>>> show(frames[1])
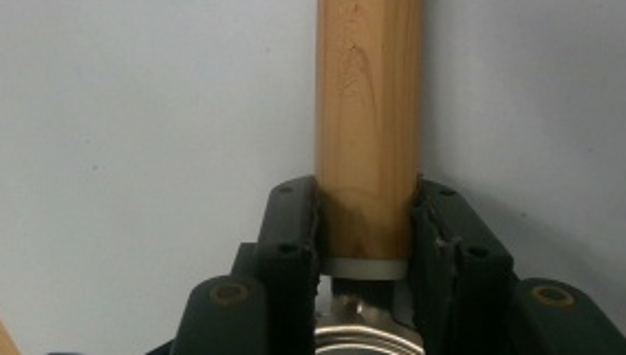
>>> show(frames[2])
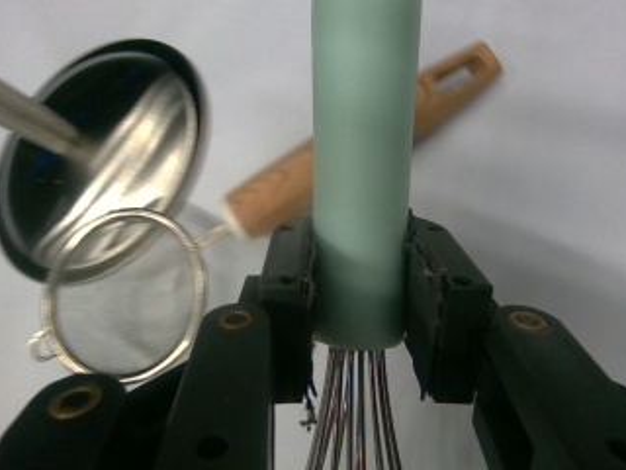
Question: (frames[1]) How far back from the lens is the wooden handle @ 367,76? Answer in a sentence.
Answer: Its depth is about 9.2 cm.

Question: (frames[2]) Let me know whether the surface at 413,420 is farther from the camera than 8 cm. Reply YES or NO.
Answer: YES

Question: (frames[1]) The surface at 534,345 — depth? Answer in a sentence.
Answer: I'd estimate 6.3 cm.

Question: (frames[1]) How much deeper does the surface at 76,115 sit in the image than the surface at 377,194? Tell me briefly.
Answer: 5.2 cm behind.

